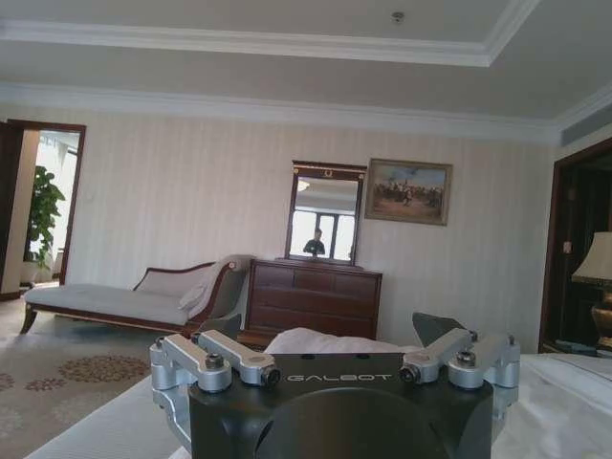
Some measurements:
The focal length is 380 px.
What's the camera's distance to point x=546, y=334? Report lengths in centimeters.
Approximately 328.8 centimeters

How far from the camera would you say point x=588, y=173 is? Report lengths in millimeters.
Approximately 3138 millimeters

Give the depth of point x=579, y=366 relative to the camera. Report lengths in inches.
Approximately 55.1 inches

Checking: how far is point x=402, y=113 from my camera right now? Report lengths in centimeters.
Approximately 363.0 centimeters

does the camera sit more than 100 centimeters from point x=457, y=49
Yes

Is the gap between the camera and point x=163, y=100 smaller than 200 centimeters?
No

